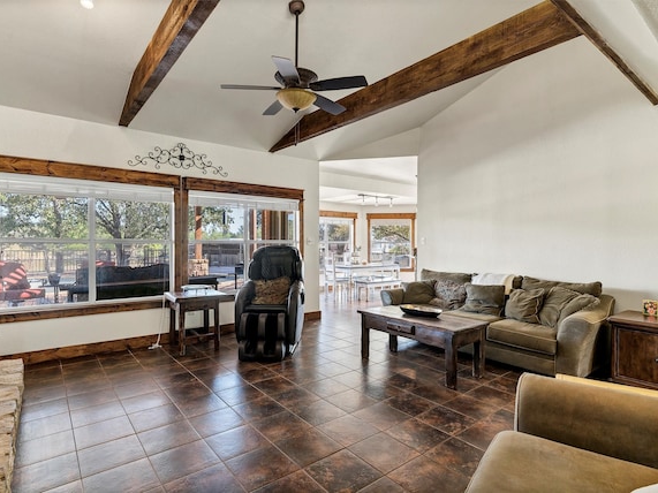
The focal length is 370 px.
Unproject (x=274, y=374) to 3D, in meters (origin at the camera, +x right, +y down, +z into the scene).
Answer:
(-0.52, 1.23, 3.52)

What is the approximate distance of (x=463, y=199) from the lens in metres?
5.40

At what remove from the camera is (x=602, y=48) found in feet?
8.82

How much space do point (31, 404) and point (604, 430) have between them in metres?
3.74

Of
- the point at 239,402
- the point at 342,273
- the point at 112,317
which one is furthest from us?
the point at 342,273

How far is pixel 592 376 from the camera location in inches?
139

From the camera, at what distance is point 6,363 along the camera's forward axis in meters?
3.11

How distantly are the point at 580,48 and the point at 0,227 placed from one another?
646 centimetres

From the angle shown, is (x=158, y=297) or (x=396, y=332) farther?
(x=158, y=297)

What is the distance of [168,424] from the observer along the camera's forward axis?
8.45 feet

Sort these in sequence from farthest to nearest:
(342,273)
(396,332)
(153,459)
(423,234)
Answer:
(342,273) > (423,234) > (396,332) > (153,459)

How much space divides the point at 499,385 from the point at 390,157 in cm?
414

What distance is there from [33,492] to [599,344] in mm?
4447

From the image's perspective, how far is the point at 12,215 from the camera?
3774 millimetres

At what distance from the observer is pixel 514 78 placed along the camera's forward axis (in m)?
4.77

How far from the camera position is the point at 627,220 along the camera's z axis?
148 inches

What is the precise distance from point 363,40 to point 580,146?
2690 millimetres

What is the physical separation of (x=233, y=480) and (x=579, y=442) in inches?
66.5

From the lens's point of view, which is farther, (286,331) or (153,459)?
(286,331)

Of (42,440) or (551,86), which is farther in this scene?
(551,86)

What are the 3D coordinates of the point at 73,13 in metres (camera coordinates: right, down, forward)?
(-1.90, -1.73, 2.71)

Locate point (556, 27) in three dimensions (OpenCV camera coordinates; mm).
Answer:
(1698, -1643, 2758)

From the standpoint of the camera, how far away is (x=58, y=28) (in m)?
2.84
